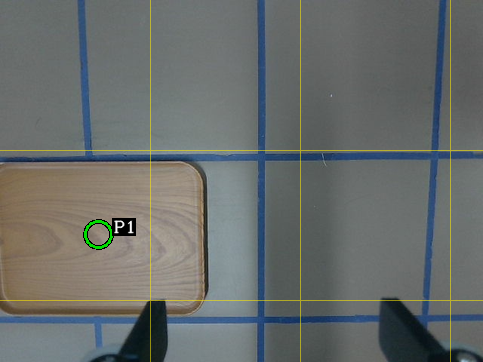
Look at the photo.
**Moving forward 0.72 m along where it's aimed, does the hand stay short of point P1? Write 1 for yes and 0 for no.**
0

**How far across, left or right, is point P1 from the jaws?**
Left 0.223 m.

